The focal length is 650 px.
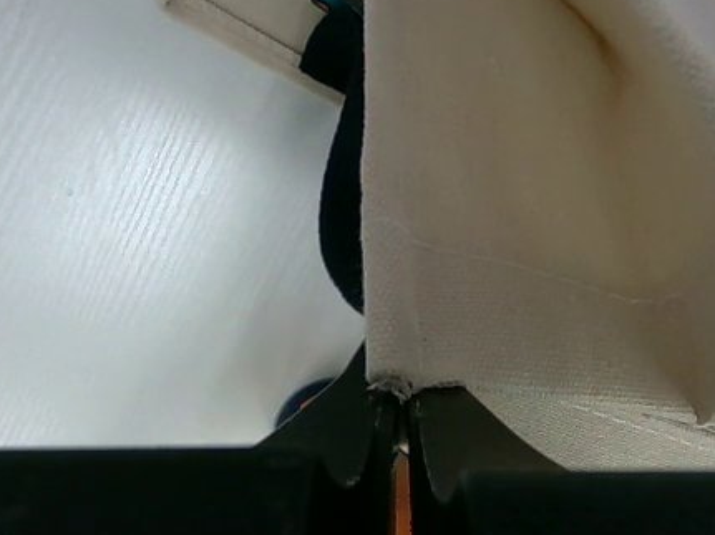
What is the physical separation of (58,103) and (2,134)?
21 mm

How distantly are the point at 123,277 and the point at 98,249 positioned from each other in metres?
0.017

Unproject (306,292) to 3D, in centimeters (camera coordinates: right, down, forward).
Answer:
(-2.5, 1.2, 32.9)

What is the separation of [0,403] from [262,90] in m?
0.171

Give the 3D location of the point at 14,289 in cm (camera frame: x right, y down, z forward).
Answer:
(-13.2, 0.8, 25.6)

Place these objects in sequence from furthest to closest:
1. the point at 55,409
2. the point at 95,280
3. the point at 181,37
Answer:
the point at 55,409
the point at 95,280
the point at 181,37

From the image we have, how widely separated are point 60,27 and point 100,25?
1.2 centimetres

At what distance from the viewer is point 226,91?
0.837 ft

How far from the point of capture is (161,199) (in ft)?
0.872

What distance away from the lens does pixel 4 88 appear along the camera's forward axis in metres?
0.218

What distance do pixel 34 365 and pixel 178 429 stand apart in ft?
0.277

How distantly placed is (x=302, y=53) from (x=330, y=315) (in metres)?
0.142

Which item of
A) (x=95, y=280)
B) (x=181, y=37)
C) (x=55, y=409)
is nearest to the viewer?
(x=181, y=37)

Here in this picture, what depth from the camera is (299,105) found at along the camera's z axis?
273 mm

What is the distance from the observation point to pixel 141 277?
280 mm

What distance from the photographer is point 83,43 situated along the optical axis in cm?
22.2

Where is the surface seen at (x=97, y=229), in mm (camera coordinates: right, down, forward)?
(-102, -15, 260)

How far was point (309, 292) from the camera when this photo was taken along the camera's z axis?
0.331 metres

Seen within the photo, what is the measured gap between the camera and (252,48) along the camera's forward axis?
24.9 centimetres

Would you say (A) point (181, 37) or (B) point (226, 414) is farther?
(B) point (226, 414)

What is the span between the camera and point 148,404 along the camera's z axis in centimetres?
31.8

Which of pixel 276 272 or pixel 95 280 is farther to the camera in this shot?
pixel 276 272
